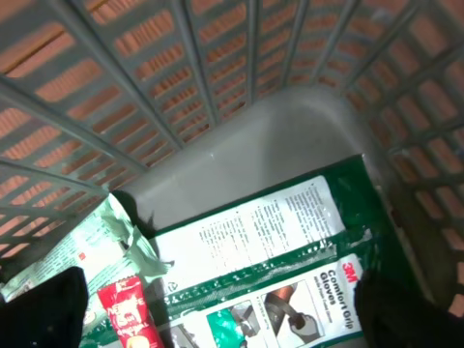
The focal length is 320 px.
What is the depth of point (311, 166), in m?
0.276
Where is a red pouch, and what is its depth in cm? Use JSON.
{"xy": [121, 295], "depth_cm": 23.7}
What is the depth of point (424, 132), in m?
0.214
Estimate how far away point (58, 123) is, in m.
0.146
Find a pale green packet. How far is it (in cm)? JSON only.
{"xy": [105, 246], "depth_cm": 24.9}
